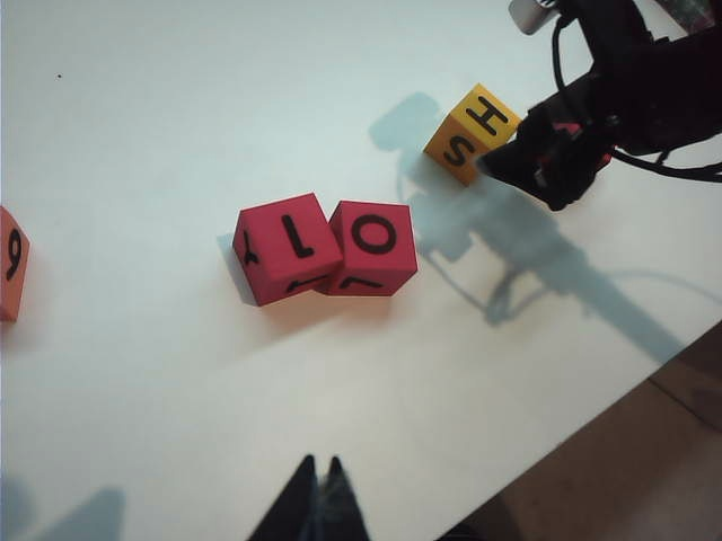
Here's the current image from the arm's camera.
Would 'it's to the left of the orange block @ (x=16, y=245)' be a correct hint for locating the pink block @ (x=284, y=241) in this photo? Format: JSON Answer: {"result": "no"}
If the orange block @ (x=16, y=245) were slid straight toward the pink block @ (x=284, y=241), would it move left or right across the image? Format: JSON Answer: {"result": "right"}
